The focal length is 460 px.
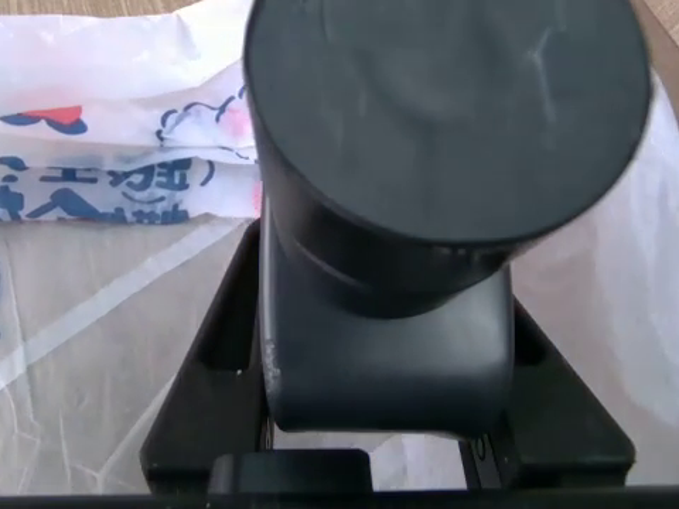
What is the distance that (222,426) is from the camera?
0.238ft

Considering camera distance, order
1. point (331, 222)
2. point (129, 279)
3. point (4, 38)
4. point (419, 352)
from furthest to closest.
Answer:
point (129, 279) > point (4, 38) > point (419, 352) > point (331, 222)

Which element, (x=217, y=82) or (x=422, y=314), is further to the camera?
(x=217, y=82)

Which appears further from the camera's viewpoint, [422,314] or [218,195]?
[218,195]

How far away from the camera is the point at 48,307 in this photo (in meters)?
0.169

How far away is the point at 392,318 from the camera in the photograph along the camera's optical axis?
0.068m

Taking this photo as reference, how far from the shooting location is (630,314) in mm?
199

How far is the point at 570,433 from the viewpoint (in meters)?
0.074

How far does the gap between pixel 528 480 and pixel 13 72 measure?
0.172m

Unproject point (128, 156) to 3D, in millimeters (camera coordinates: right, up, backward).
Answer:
(-86, 40, -183)

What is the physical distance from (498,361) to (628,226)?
0.569 ft

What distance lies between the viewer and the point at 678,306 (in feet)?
0.655

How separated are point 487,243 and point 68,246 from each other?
0.181 m

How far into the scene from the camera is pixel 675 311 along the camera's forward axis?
19.9 centimetres

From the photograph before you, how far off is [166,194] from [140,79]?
45mm

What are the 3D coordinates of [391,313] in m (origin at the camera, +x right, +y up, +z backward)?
(0.007, -0.008, -0.066)

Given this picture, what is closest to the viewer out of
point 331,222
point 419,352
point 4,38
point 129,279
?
point 331,222

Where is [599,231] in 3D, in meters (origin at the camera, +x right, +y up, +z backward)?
(0.113, 0.010, -0.207)

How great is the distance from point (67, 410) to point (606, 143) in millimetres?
180

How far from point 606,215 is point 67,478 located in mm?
236

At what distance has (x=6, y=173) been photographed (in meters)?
0.167

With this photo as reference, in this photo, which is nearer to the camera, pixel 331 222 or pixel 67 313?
pixel 331 222

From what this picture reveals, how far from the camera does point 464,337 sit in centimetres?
7.0
